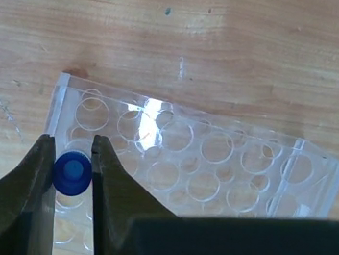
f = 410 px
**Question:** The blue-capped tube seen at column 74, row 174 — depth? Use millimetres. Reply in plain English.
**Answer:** From where the picture was taken, the blue-capped tube seen at column 74, row 174 is about 126 millimeters away.

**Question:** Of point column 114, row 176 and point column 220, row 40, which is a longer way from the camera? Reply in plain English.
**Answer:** Measured from the camera, the farther of point column 114, row 176 and point column 220, row 40 is point column 220, row 40.

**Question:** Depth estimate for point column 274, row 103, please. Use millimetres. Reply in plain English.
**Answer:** The distance between the camera and point column 274, row 103 comes out to 223 millimeters.

